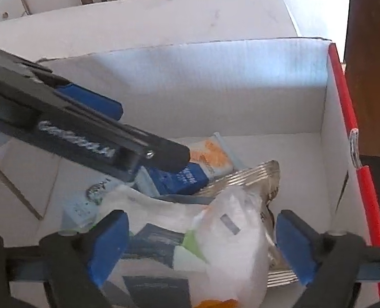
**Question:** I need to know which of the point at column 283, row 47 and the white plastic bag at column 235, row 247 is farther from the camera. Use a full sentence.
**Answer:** Between the white plastic bag at column 235, row 247 and the point at column 283, row 47, the one that lies farther from the camera is the point at column 283, row 47.

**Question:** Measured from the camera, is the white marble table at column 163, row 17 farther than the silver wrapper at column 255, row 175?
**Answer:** yep

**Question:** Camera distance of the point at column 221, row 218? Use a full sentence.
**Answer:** The distance from the camera to the point at column 221, row 218 comes out to 20.5 centimetres.

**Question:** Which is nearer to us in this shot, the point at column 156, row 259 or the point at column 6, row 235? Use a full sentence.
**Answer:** In this photo, of the point at column 156, row 259 and the point at column 6, row 235, the one closer to the camera is the point at column 156, row 259.

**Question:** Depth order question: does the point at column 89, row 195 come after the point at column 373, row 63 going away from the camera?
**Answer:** nope

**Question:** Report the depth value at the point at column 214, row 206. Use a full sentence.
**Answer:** Seen from the camera, the point at column 214, row 206 lies at a depth of 21.1 centimetres.

